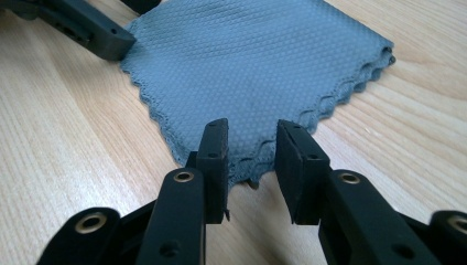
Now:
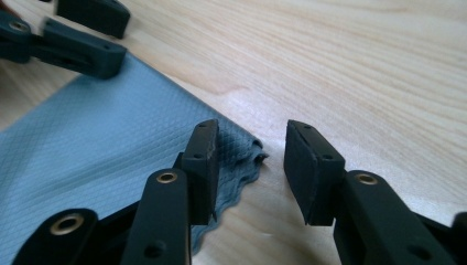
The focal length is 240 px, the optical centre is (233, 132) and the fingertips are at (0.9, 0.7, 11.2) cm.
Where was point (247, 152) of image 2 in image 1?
[374, 59]
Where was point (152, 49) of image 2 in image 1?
out of view
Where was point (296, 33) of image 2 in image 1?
out of view
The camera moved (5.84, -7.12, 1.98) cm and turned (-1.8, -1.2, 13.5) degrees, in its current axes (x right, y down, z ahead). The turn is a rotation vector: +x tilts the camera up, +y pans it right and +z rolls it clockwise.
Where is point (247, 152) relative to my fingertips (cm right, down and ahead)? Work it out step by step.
In image 1: (374, 59)
Lens distortion: small
With the camera's turn undone = (374, 59) rotated by (1.8, 1.2, -13.5) degrees = (360, 17)
Shift in y = 17 - 152 = -135 px
Pixels from centre = 17 - 132 = -115 px
Depth = (focal length * move down - pixels from centre * move ahead) / shift = (240 * (-7.12) - (-115) * 1.98) / (-135) = (-1708.8 - (-227.7)) / (-135) = -1481.1 / (-135) = 11.0 cm
Right of the camera = (x - centre x) * depth / focal length = (247 - 233) * 11.0 / 240 = 0.6 cm
Down from the camera = (y - centre y) * depth / focal length = (152 - 132) * 11.0 / 240 = 0.9 cm
Offset = (right, down, depth) - fingertips = (0.6, 0.9, 11.0) - (0.9, 0.7, 11.2) = (-0.3, 0.2, -0.2) cm
If I closed now, would that point be between the fingertips? yes
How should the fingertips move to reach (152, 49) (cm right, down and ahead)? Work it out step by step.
In image 1: out of view, so can't triangulate
Depth by eye ~ 16.1 cm
Right of the camera = (x - centre x) * depth / focal length = (152 - 233) * 16.1 / 240 = -5.4 cm
Down from the camera = (y - centre y) * depth / focal length = (49 - 132) * 16.1 / 240 = -5.6 cm
Offset = (right, down, depth) - fingertips = (-5.4, -5.6, 16.1) - (0.9, 0.7, 11.2) = (-6.3, -6.3, 4.9) cm
If I closed now, would that point be between the fingertips? no
